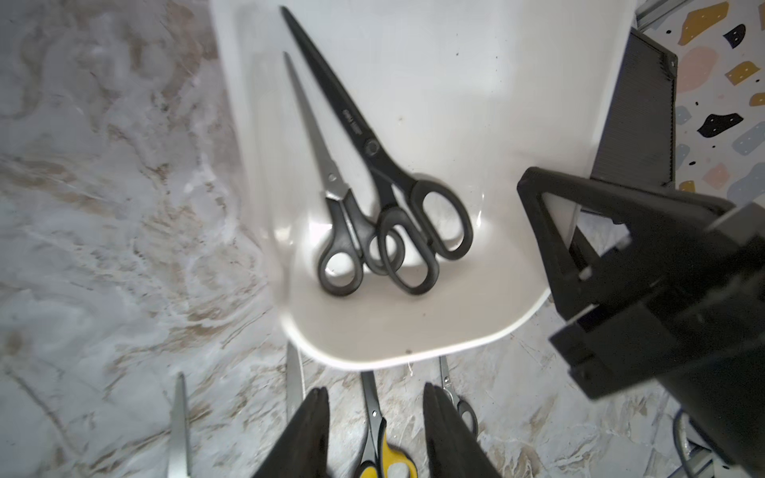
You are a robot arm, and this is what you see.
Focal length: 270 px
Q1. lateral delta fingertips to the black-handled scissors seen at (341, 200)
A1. The TCP must translate sideways to align with the black-handled scissors seen at (341, 200), by 3 cm left.

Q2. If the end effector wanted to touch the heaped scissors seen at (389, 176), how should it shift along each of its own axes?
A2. Your fingertips get to the heaped scissors seen at (389, 176) if you move the hand 1 cm right, 4 cm up and 13 cm forward.

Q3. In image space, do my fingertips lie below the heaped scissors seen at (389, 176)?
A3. Yes.

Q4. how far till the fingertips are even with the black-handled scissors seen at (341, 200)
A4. Depth-wise, along the approach, the black-handled scissors seen at (341, 200) lie in front of the fingers by 13 cm.

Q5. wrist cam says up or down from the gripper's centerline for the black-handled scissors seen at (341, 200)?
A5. Aiming the end effector at the black-handled scissors seen at (341, 200) requires, in the camera image, a move up.

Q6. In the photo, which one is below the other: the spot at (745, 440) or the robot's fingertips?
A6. The spot at (745, 440) appears below the robot's fingertips in the photo.

